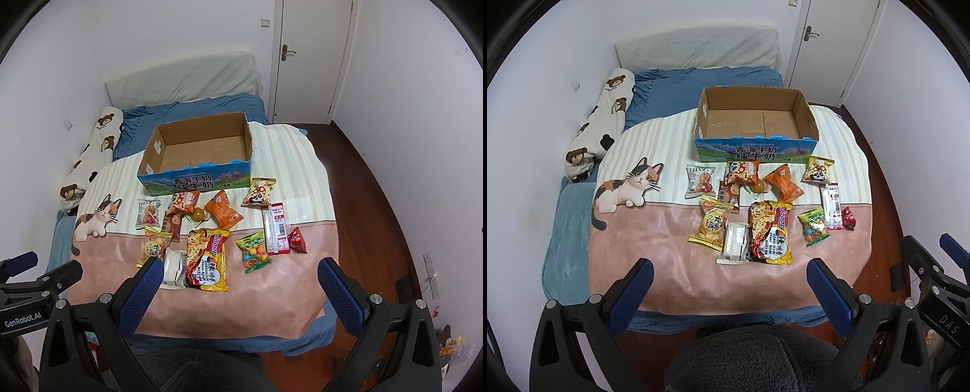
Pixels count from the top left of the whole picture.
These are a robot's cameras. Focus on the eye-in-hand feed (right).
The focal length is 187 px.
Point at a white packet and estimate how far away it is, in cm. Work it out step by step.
Position in the image: (735, 246)
Edges: (732, 264), (733, 222)
Apparent span = sqrt((733 - 732)^2 + (264 - 222)^2) = 42 px
Actual span: about 9.5 cm
Depth = focal length * actual span / apparent span = 187 * 9.5 / 42 = 42.3 cm
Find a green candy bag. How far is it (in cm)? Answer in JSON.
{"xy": [814, 222], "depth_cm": 41.7}
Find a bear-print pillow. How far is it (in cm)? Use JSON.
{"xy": [605, 118], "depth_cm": 62.7}
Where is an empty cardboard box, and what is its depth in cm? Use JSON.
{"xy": [755, 146], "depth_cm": 40.6}
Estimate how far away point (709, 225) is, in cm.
42.0
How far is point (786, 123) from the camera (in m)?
0.493
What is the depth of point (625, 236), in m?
0.423
